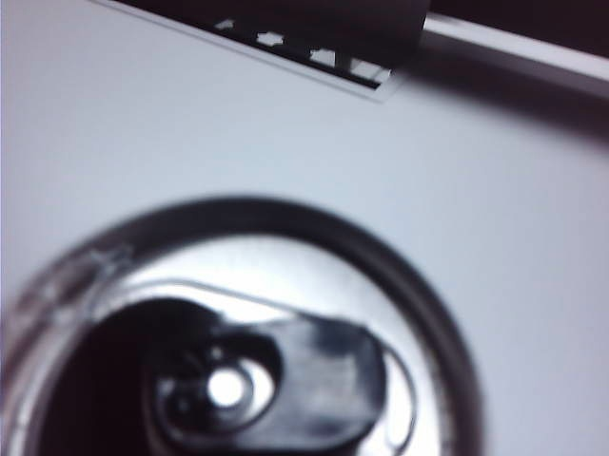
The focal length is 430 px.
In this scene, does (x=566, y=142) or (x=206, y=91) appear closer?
(x=566, y=142)

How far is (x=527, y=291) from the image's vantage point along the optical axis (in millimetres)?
230

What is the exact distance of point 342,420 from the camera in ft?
0.595

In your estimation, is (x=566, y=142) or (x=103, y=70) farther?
(x=103, y=70)

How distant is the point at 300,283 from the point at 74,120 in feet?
0.739

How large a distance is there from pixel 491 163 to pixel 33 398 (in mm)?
296

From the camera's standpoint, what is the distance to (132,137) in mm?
312

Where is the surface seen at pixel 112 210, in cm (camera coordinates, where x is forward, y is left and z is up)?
(26.2, 11.9, 1.0)

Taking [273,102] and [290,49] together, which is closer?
[273,102]

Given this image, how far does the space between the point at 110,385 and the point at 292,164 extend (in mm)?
172

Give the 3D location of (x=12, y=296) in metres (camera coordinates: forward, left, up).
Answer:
(0.218, 0.149, -0.035)

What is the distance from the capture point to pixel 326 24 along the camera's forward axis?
0.442 m

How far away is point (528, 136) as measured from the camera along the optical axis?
0.327 meters

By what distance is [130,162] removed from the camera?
0.961 ft

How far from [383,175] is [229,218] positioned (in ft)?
0.350

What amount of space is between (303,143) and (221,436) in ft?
0.663

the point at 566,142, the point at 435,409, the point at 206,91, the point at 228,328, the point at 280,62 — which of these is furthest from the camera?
the point at 280,62

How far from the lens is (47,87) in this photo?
1.166ft

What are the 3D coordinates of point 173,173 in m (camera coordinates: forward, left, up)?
(0.287, 0.090, 0.035)

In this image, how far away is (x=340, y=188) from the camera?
0.281m

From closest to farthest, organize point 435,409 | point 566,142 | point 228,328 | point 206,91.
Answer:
point 435,409
point 228,328
point 566,142
point 206,91

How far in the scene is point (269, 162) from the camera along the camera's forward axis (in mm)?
298

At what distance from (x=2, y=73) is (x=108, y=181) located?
0.630 ft
